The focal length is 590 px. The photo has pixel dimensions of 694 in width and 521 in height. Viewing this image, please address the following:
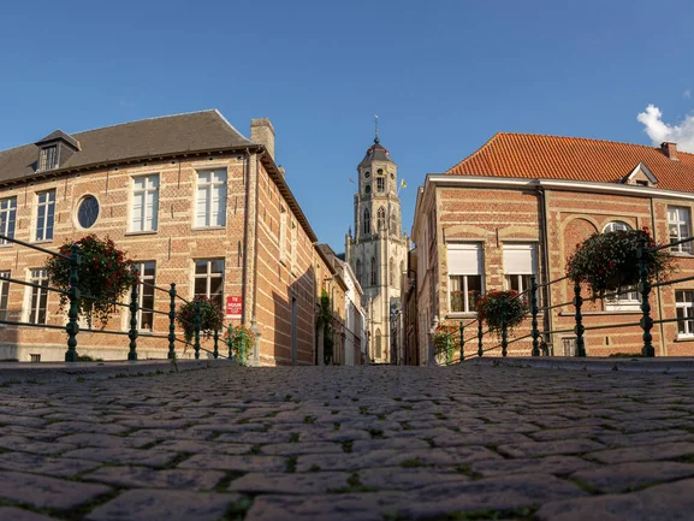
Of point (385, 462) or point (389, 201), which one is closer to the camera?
point (385, 462)

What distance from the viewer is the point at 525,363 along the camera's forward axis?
351 inches

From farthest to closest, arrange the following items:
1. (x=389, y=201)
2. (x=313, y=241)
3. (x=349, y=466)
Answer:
(x=389, y=201) > (x=313, y=241) > (x=349, y=466)

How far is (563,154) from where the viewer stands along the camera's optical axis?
72.5 ft

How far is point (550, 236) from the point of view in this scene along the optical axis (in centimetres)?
1919

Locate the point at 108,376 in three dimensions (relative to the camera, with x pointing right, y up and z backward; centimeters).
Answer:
(-257, -124, -631)

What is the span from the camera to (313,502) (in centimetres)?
156

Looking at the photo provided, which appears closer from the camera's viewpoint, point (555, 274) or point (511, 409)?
point (511, 409)

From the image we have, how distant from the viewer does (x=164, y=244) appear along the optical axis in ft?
60.9

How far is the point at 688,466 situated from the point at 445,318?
55.3 feet

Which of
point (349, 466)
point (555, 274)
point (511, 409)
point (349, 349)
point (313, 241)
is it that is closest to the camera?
point (349, 466)

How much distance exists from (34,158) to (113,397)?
856 inches

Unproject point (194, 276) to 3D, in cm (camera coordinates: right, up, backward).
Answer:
(-475, -49, -1822)

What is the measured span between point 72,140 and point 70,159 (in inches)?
43.9

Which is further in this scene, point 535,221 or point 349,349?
point 349,349

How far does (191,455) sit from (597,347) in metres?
19.2

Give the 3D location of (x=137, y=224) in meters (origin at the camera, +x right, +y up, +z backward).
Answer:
(-6.89, 1.19, -19.28)

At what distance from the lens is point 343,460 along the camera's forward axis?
2.10 metres

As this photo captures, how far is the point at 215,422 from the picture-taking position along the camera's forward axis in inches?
120

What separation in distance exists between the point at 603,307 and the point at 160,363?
15.9 metres

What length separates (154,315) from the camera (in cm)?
1802

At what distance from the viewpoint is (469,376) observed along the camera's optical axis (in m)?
7.06

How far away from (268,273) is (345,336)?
25457 millimetres
